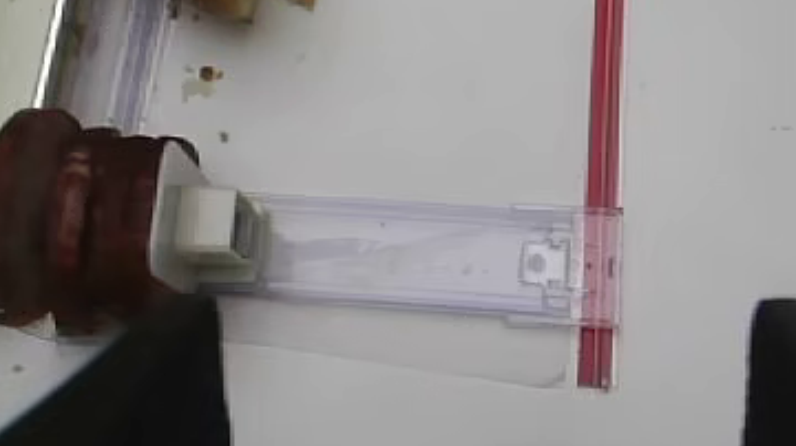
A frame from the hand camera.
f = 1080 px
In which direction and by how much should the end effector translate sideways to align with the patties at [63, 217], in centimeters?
In the left-right direction, the patties at [63, 217] is displaced from the claw by 11.6 cm left.
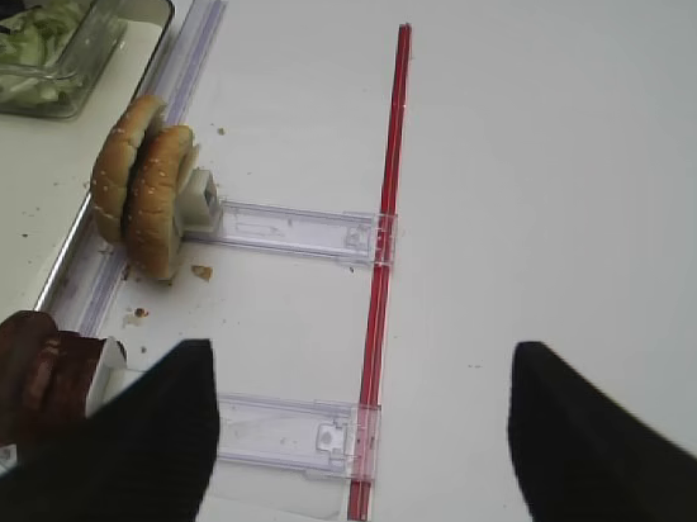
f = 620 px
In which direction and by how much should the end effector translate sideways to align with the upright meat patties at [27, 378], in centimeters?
In the left-right direction, the upright meat patties at [27, 378] is displaced from the claw by 14.9 cm left.
